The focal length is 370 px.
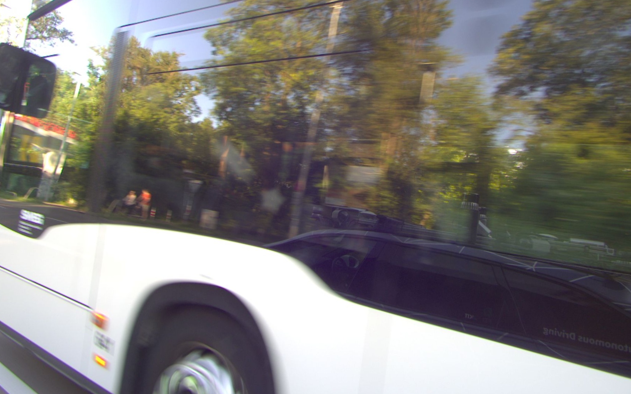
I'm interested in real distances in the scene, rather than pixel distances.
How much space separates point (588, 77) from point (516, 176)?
0.31m

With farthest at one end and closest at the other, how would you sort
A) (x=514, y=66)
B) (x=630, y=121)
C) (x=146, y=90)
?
(x=630, y=121) > (x=146, y=90) > (x=514, y=66)

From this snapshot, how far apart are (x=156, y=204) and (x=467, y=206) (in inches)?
56.9

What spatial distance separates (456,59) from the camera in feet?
3.95

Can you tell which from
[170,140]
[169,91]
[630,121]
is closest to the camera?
[170,140]

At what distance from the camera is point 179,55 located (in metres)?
1.92

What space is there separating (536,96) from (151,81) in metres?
1.98

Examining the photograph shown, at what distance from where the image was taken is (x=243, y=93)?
214 cm

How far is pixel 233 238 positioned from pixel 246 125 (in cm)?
72

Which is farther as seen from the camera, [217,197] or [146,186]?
[217,197]

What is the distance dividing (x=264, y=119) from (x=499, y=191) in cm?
158

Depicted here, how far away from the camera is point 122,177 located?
246cm

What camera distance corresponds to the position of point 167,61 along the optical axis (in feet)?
6.35

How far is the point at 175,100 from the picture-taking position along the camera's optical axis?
189cm

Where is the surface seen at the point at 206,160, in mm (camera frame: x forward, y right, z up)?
(1943, -577, 189)

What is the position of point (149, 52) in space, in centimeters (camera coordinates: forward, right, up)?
(211, -95, 80)

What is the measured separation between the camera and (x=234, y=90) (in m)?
2.03

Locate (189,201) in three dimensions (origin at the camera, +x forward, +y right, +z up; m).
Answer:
(1.89, -0.65, -0.02)

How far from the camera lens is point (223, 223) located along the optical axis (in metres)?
2.22

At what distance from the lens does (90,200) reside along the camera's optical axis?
2.41 meters

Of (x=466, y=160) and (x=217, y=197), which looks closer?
(x=466, y=160)

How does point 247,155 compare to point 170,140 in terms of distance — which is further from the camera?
point 247,155

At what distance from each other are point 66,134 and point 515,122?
2769 mm
